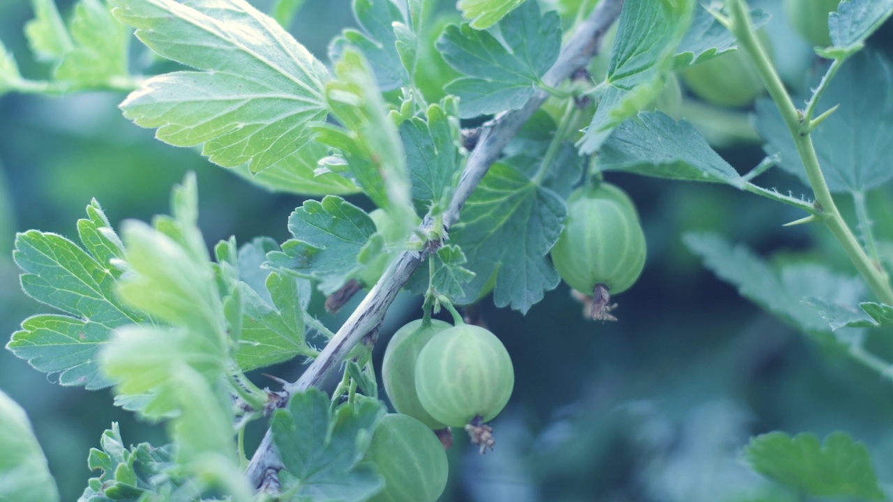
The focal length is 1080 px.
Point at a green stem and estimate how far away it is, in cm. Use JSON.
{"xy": [557, 141], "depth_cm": 16.4}
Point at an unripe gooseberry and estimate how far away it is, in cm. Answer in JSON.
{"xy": [600, 245], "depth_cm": 15.4}
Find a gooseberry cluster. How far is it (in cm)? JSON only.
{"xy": [437, 401], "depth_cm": 14.2}
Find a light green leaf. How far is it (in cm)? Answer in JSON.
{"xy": [72, 298], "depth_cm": 15.5}
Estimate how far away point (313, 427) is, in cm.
13.8
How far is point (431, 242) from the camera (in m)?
0.144
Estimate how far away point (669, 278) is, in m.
0.248
